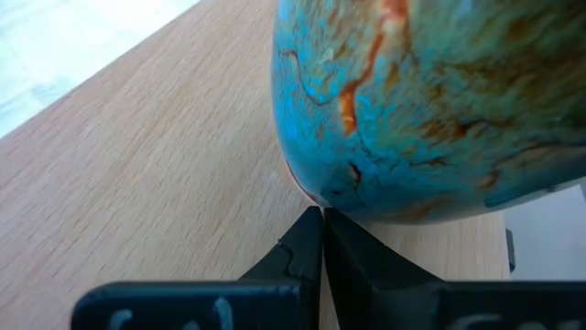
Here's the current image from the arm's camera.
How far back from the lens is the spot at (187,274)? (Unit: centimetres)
Maybe 9.1 centimetres.
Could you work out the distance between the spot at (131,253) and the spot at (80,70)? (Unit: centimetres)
Somewhere around 31.3 centimetres.
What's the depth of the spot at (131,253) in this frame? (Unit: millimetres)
The depth is 88 millimetres.
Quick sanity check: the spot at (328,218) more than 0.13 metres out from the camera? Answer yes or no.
No
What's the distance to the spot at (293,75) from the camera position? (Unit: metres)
About 0.075 metres.
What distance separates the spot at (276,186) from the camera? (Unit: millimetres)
Roughly 118 millimetres from the viewpoint.
